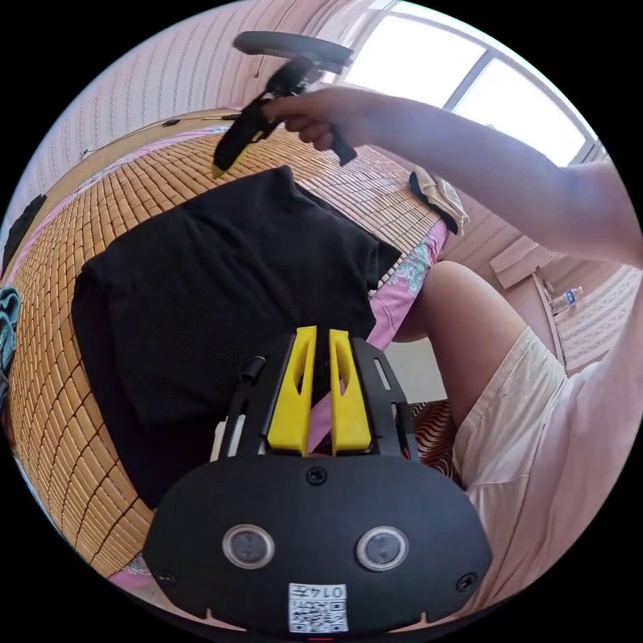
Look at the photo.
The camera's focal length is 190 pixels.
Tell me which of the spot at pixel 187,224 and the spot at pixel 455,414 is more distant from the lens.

The spot at pixel 455,414

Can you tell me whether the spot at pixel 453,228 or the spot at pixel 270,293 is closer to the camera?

The spot at pixel 270,293

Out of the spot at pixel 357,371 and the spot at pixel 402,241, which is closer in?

The spot at pixel 357,371

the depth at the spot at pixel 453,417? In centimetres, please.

About 24.1 centimetres

